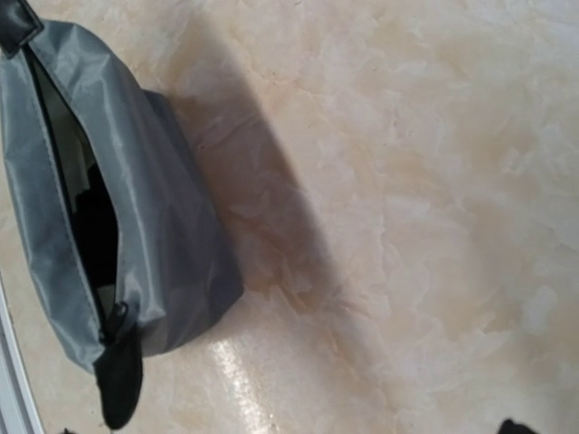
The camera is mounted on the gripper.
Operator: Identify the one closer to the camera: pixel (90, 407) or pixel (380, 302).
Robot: pixel (380, 302)
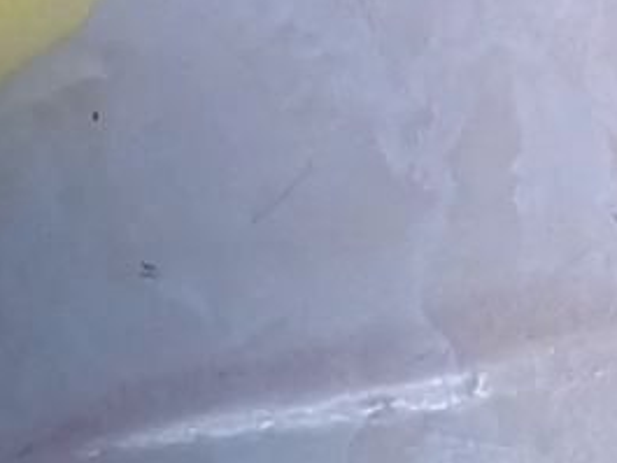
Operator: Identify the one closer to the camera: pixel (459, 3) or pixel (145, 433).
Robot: pixel (145, 433)
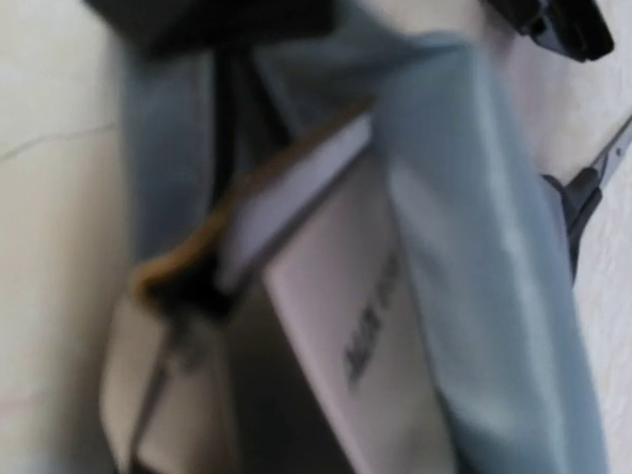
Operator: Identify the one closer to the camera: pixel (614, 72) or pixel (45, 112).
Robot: pixel (45, 112)
